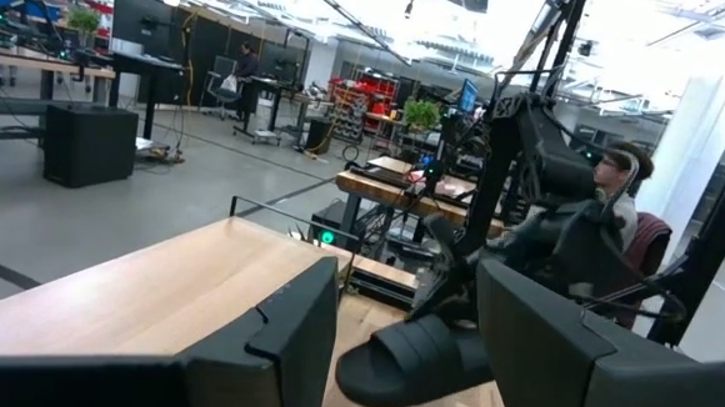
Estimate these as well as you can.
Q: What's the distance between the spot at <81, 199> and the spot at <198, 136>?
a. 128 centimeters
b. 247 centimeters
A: b
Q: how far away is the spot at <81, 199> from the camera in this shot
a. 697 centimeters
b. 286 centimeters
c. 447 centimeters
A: b
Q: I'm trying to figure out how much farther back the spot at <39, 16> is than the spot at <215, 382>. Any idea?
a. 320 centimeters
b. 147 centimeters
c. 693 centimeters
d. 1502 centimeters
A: a
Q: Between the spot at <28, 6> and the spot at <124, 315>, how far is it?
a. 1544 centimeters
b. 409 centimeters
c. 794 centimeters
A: b
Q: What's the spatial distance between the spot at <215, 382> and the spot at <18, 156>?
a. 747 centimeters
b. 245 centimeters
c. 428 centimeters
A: c
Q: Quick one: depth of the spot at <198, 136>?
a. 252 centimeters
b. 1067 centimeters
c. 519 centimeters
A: c
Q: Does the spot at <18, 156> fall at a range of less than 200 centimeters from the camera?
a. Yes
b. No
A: b
